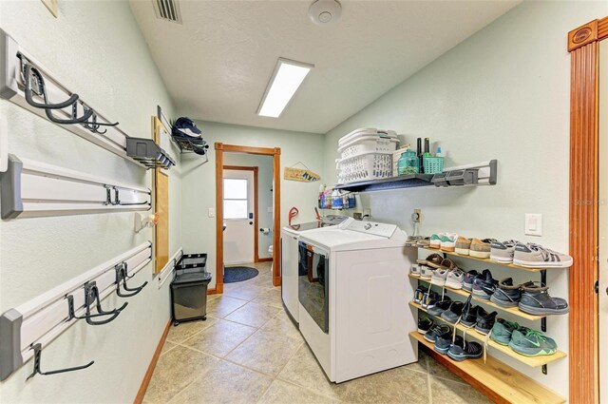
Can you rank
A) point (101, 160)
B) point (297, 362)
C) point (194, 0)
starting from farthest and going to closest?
point (297, 362) → point (194, 0) → point (101, 160)

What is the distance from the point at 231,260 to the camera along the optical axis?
516cm

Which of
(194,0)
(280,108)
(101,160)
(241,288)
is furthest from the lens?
(241,288)

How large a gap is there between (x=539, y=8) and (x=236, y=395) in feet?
9.95

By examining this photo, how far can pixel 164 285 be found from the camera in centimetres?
235

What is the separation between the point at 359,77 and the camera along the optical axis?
2.28m

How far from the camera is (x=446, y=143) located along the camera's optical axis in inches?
75.2

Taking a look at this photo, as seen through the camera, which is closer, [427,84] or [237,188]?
[427,84]

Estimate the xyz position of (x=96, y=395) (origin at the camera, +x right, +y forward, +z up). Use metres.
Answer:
(-0.89, 1.04, -0.83)

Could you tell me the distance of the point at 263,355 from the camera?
2.08 meters

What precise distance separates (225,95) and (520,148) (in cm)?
259

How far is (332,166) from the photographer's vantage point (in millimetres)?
3785

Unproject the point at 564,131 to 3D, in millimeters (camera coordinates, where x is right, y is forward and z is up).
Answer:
(1381, 1277, 372)

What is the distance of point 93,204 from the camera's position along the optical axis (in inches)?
39.1

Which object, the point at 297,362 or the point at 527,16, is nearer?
the point at 527,16

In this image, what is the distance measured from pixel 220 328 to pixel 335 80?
2775mm

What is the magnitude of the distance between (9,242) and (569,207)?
2.21 metres

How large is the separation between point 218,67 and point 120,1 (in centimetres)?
83

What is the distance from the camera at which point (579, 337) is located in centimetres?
122

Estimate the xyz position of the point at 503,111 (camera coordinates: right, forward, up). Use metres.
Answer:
(1.27, 1.54, 0.58)

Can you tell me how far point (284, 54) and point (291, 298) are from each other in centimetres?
239

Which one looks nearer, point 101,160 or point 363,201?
point 101,160

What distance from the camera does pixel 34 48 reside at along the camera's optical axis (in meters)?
0.71
